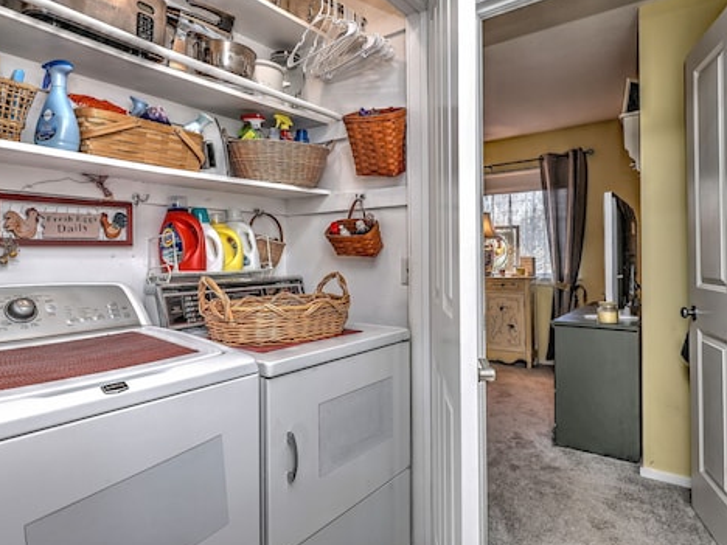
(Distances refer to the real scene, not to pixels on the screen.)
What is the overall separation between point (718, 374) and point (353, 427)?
4.66 ft

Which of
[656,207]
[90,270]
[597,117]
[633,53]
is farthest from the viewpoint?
[597,117]

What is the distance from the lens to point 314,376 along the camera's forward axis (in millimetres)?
1317

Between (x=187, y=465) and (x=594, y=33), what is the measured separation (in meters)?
3.11

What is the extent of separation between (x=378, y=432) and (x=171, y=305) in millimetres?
807

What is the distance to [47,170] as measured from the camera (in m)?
1.38

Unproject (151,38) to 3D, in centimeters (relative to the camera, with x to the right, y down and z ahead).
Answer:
(-63, -70, 133)

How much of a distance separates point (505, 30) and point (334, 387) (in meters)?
2.24

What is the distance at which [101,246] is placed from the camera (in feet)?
5.00

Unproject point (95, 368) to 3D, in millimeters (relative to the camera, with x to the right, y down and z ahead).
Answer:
(-579, 206, 996)

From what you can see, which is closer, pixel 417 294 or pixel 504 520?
pixel 417 294

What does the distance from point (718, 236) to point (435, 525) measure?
4.85 ft

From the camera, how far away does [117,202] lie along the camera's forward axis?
5.08ft

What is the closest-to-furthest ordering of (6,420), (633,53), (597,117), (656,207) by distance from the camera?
(6,420) → (656,207) → (633,53) → (597,117)

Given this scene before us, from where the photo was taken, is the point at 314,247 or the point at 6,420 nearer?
the point at 6,420

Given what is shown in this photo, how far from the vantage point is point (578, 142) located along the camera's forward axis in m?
4.72

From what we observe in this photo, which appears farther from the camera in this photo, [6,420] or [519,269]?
[519,269]

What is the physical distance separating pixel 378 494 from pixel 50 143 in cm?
146

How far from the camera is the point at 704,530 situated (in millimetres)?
1995

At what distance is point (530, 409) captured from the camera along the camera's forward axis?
3.51m

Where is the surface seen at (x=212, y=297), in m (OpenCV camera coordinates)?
(-0.52, 0.08, 1.57)

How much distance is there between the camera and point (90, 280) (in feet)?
4.90

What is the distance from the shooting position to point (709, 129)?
1.83m
